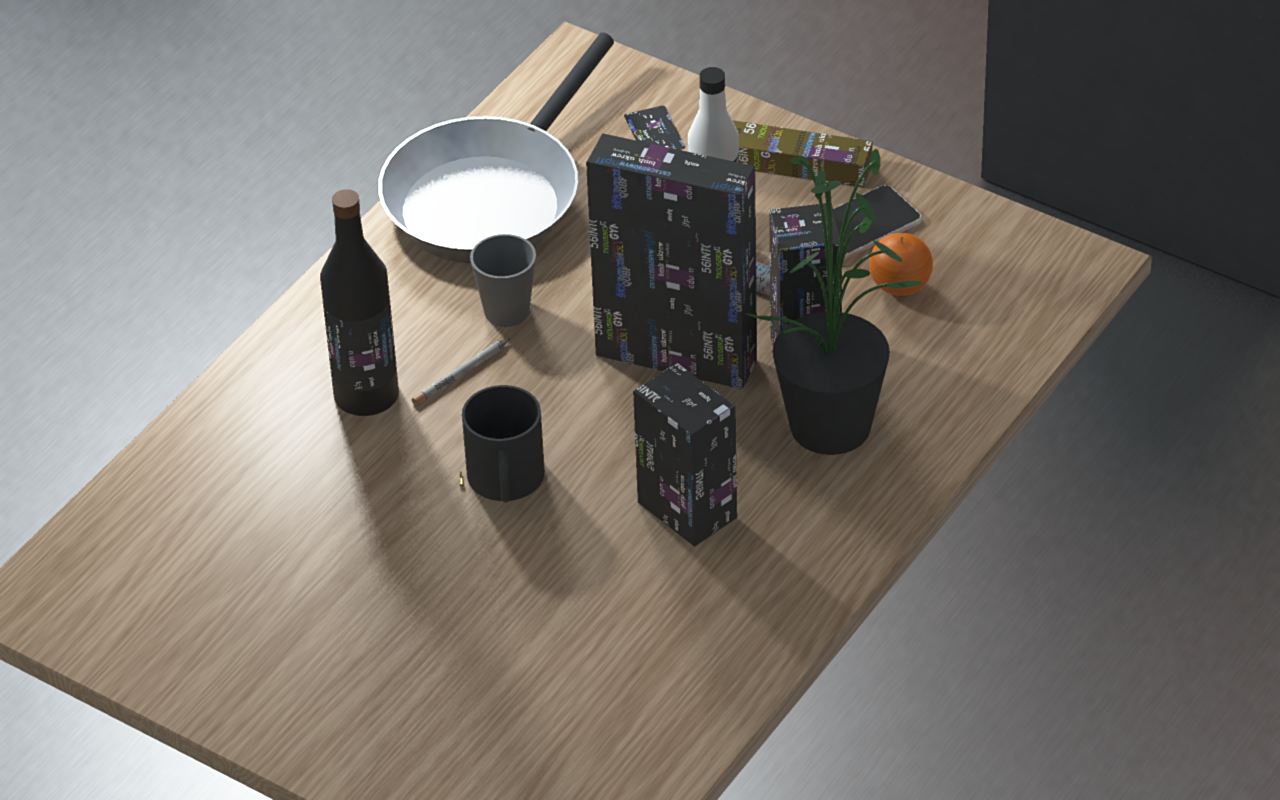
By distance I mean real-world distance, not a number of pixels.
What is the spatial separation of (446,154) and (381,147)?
1.386m

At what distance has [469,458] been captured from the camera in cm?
448.5

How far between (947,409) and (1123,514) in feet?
3.756

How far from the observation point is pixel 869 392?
4.471m

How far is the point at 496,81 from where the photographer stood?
20.957 feet

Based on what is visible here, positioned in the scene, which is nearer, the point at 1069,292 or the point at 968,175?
the point at 1069,292

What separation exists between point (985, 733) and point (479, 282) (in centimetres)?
113.8

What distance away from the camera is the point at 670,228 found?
448.2 cm

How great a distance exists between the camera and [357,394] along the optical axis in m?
4.583

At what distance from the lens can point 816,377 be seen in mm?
4462

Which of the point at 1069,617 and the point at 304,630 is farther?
the point at 1069,617

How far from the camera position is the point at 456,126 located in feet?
16.092

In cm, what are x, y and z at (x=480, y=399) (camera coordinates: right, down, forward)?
(-17.9, -0.1, 449.9)

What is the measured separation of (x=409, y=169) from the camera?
488.0 cm

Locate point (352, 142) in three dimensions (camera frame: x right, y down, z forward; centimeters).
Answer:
(-45.1, -40.4, 629.2)

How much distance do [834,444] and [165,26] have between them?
2312mm

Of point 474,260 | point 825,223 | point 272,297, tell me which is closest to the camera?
point 825,223
